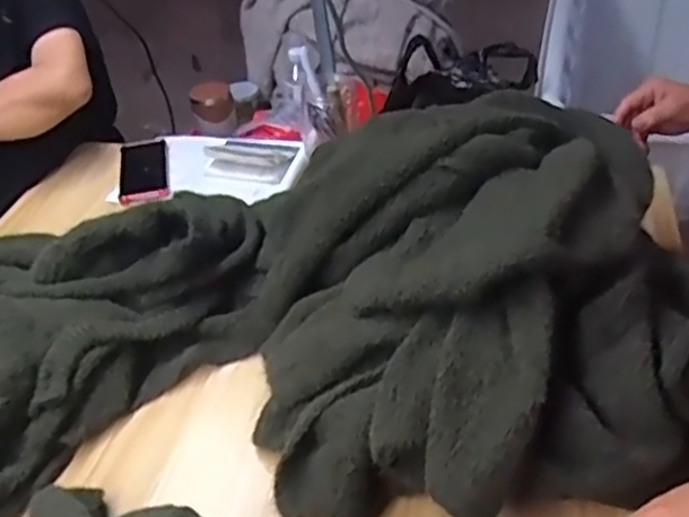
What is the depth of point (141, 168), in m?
1.164
